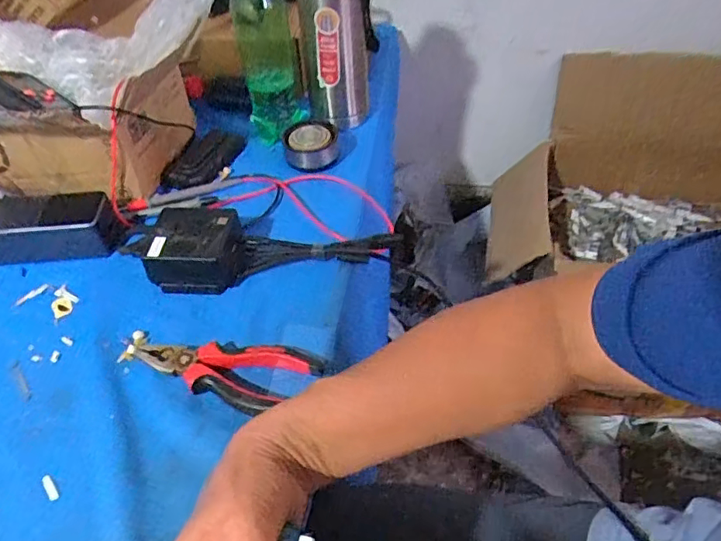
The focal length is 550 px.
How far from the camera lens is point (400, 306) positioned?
3.752 ft

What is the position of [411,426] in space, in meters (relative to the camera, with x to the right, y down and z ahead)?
(0.032, 0.100, 0.355)

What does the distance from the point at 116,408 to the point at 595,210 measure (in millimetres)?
911

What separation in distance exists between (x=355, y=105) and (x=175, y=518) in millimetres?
513

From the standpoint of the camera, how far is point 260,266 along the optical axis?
1.767 feet

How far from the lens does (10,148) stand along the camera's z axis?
0.586 metres

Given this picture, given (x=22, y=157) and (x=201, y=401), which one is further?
(x=22, y=157)

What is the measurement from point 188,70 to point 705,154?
878 mm

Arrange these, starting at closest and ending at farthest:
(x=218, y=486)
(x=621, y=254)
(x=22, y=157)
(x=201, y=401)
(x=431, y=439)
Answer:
(x=218, y=486) → (x=431, y=439) → (x=201, y=401) → (x=22, y=157) → (x=621, y=254)

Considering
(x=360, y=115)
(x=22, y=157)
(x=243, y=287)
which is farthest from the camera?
(x=360, y=115)

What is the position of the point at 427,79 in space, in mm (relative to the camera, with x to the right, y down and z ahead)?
(119, -340, 986)

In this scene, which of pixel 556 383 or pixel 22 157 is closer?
pixel 556 383

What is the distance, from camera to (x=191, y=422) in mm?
428

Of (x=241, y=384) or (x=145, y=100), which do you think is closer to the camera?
(x=241, y=384)

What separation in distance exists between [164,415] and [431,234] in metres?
0.745

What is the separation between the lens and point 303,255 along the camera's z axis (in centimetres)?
55.2

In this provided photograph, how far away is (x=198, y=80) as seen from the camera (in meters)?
0.700

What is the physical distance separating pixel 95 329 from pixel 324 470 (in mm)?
282

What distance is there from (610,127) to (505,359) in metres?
0.777

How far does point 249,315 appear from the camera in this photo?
0.502m

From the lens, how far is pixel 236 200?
2.049 feet

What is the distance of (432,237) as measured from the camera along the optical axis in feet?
3.594

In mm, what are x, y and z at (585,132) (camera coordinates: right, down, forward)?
(400, -246, 985)
